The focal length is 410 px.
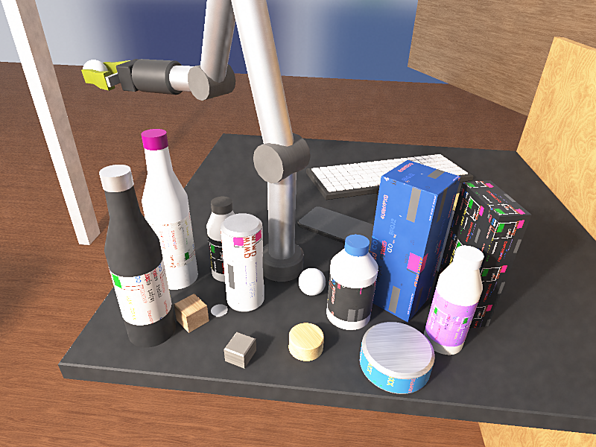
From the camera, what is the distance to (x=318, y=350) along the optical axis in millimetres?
507

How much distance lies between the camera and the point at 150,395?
4.215 feet

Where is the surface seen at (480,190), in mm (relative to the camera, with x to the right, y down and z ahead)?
(229, -41, 516)

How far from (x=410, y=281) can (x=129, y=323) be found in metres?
0.357

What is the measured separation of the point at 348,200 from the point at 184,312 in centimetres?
43.9

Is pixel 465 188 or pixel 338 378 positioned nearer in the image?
pixel 338 378

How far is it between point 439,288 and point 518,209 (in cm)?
12.9

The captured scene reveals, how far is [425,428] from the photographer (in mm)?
1217

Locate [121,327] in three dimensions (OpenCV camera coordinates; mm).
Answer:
(-234, 138, 549)

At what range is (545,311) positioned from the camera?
0.595 meters

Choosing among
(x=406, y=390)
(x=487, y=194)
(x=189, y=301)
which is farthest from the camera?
(x=189, y=301)

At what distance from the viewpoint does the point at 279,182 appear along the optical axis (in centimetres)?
55.4

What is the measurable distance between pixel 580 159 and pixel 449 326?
0.563 m

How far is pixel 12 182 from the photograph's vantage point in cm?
244.1

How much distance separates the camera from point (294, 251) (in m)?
0.642

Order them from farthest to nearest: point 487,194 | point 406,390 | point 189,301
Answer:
point 189,301, point 487,194, point 406,390

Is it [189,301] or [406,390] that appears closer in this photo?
[406,390]

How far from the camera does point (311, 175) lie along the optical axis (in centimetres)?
92.3

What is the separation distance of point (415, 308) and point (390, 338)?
0.091 meters

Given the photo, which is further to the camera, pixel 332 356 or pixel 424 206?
pixel 332 356

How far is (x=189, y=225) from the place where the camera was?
0.583 m

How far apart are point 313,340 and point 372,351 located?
7.4 cm

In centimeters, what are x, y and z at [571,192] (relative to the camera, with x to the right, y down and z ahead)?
(56.3, -6.4, 84.9)
